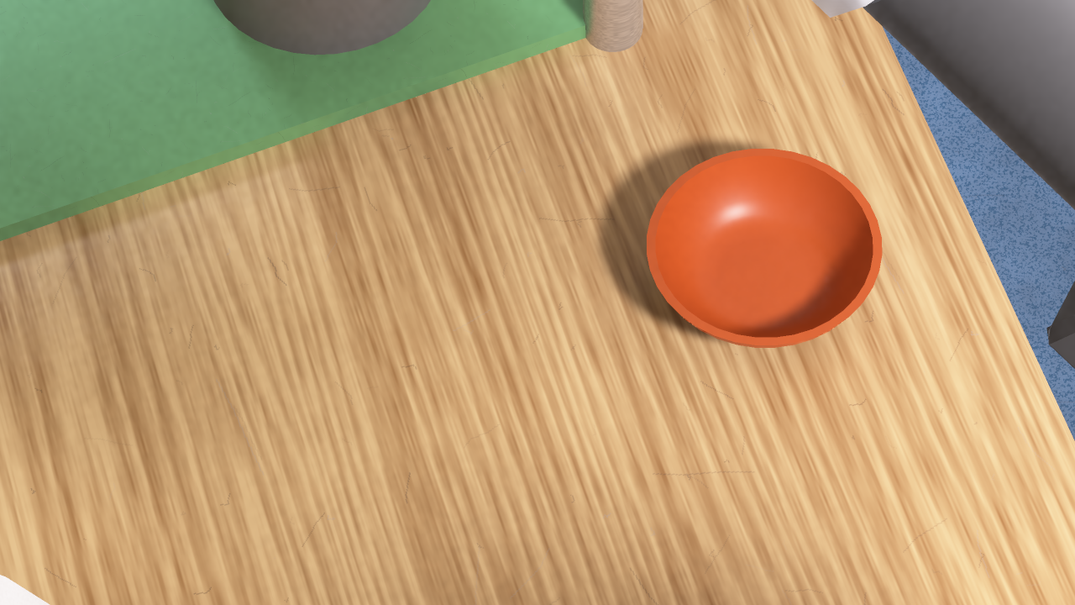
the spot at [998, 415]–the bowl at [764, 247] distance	98 millimeters
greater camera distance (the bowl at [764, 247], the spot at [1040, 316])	the spot at [1040, 316]
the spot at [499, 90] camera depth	1141 millimeters
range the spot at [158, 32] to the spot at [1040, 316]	1100 millimeters
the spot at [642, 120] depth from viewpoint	1132 millimeters
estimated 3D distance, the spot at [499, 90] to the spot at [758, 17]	96 millimeters
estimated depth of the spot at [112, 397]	1079 millimeters
